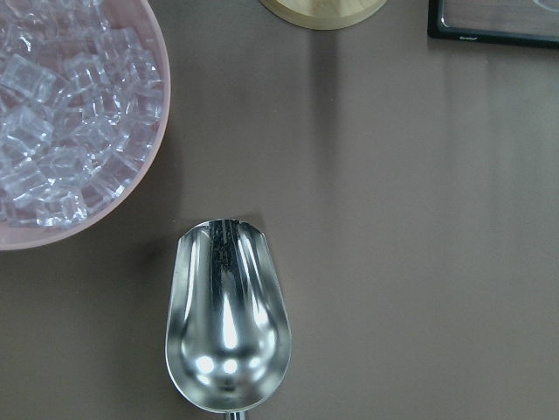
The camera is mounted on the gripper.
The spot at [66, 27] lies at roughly 28.8 centimeters from the camera.
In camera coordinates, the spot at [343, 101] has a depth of 35.7 centimeters.
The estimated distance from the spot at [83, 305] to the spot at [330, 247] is 21.7 centimeters.
